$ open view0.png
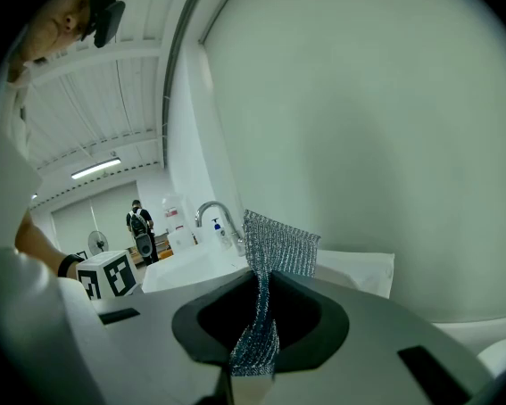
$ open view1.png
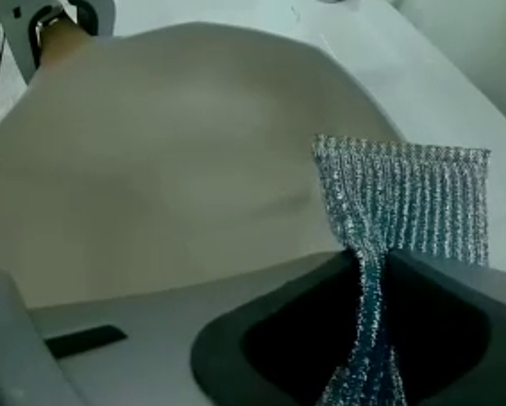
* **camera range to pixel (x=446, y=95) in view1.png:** 225 millimeters
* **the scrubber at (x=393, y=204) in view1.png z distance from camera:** 103 millimeters
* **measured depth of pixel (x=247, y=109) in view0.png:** 586 millimeters
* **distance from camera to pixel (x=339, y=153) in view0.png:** 327 millimeters
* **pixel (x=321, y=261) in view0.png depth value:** 306 millimeters
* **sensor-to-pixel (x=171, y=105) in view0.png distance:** 1469 millimeters
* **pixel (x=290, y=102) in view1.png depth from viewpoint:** 229 millimeters
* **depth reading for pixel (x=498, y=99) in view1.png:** 263 millimeters
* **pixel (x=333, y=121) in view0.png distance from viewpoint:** 313 millimeters
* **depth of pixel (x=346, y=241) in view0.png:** 371 millimeters
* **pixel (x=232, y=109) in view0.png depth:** 680 millimeters
